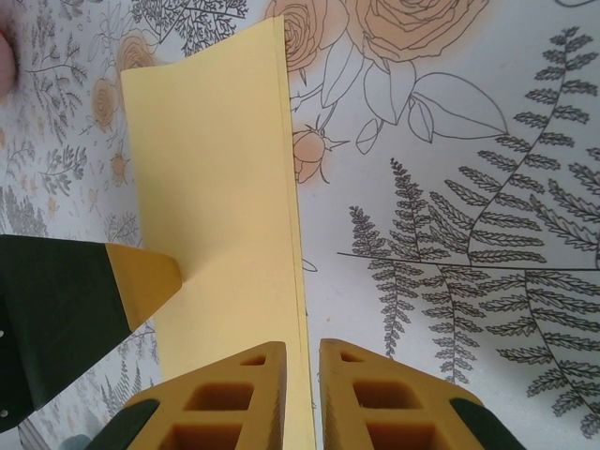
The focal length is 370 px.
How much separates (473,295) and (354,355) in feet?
0.118

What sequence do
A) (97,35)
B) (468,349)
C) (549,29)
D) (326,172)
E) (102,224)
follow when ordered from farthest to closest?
(102,224) → (97,35) → (326,172) → (468,349) → (549,29)

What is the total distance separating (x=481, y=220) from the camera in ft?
0.294

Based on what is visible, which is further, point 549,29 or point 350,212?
point 350,212

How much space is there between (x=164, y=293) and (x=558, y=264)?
0.142m

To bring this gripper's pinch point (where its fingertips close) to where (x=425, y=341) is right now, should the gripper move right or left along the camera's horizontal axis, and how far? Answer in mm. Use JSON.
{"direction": "right", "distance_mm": 35}

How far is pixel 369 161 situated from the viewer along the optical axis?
4.22 inches

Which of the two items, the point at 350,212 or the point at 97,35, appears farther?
the point at 97,35

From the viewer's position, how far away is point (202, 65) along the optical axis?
148 mm

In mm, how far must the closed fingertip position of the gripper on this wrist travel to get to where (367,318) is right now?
31

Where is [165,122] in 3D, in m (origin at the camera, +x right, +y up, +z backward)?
(-0.063, 0.047, -0.171)

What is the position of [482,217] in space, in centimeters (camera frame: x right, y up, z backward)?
(4.4, 0.2, -9.0)

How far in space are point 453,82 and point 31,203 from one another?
0.387 metres

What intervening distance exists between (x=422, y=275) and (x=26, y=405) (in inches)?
5.32

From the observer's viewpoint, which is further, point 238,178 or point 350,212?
point 238,178

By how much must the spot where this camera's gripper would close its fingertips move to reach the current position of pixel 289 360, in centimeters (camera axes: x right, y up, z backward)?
(-0.5, -1.9, -5.0)

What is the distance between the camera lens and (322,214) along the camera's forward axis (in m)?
0.122

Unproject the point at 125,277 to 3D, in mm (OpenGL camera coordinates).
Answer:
(-68, -21, -142)

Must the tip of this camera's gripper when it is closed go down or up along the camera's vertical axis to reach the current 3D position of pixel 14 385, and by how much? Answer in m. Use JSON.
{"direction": "down", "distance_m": 0.020}

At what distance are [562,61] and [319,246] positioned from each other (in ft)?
0.262

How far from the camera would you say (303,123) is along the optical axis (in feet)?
0.395

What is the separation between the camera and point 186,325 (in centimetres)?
18.5

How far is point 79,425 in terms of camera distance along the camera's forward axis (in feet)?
1.183

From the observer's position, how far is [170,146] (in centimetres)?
17.1

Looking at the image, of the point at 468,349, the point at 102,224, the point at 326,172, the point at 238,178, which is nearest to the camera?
the point at 468,349

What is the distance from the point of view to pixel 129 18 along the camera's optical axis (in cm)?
18.0

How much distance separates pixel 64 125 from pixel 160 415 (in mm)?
266
